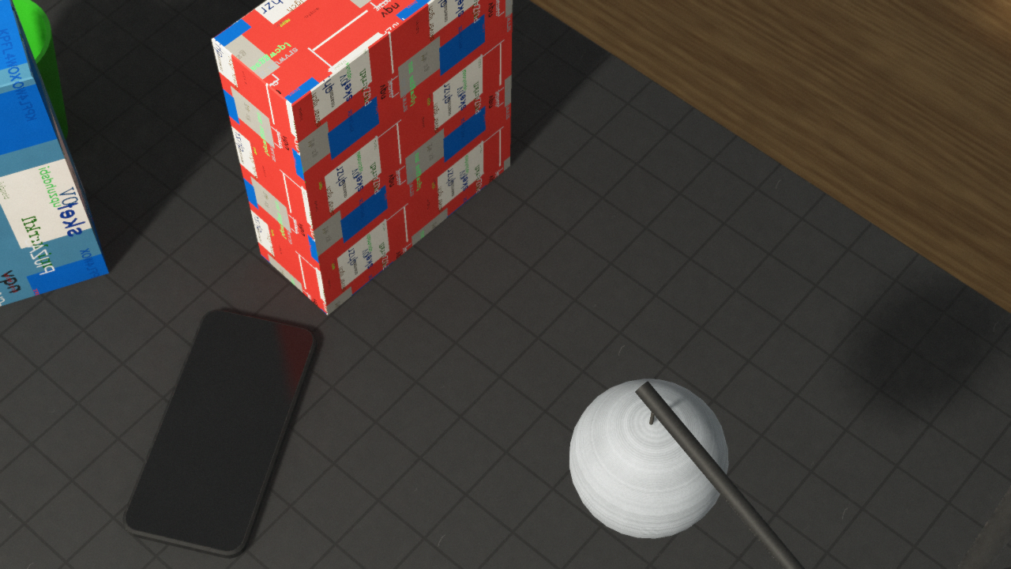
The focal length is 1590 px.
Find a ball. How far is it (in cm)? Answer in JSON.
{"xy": [644, 461], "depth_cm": 63.7}
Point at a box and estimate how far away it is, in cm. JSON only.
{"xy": [363, 126], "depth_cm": 88.0}
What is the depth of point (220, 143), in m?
1.062
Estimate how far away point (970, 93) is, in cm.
216.9
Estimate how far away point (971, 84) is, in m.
2.178
